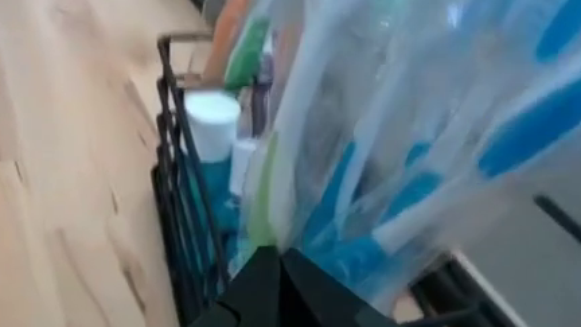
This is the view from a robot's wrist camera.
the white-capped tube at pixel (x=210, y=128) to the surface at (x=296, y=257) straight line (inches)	3
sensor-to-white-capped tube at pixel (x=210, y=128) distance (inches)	7
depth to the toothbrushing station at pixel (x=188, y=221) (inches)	7
